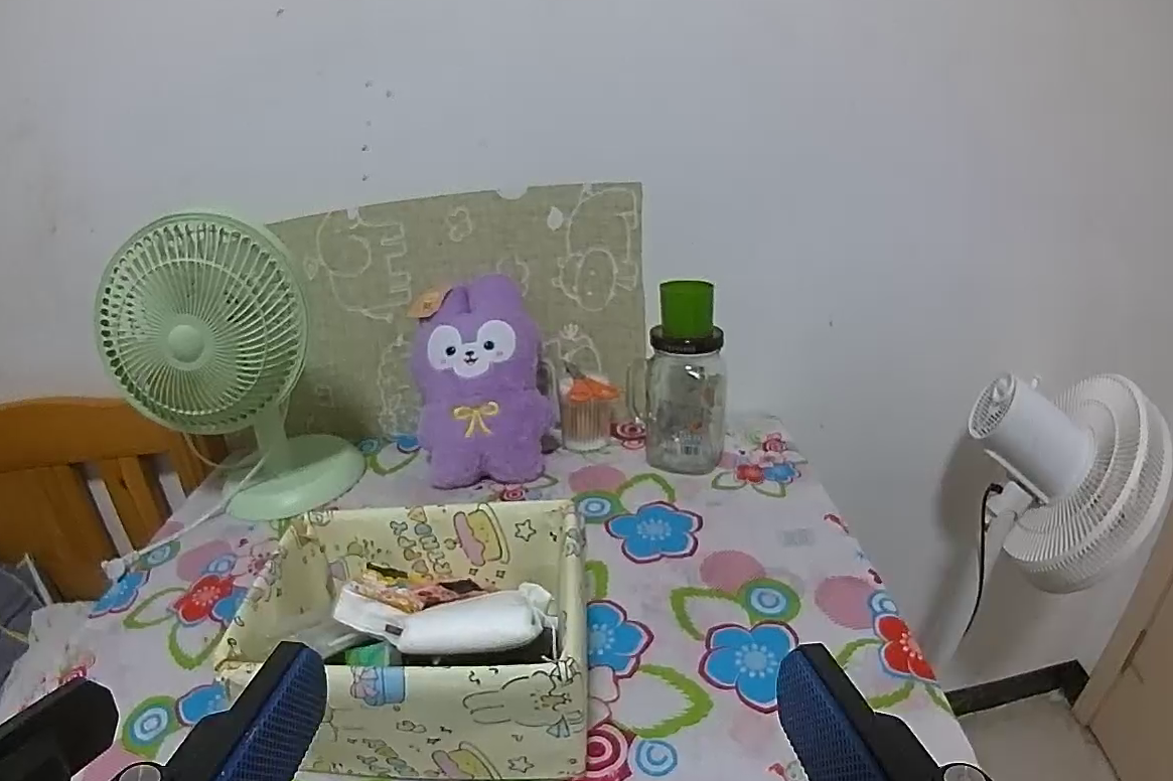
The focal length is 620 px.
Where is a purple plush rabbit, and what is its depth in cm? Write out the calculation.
Location: (484, 412)
Endpoints: (417, 386), (536, 375)
Span in the image = √((536 − 417)² + (386 − 375)²) = 120 px
Physical span ≈ 12.3 cm
Distance from the camera = focal length × physical span / span in the image = 620 × 12.3 / 120 = 63.5 cm
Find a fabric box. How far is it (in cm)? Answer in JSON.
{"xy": [473, 721], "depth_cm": 29.1}
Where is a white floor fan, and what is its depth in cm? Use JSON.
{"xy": [1055, 457], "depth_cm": 54.0}
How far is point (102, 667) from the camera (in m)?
0.405
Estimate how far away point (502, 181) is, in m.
0.615
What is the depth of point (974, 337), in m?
0.670
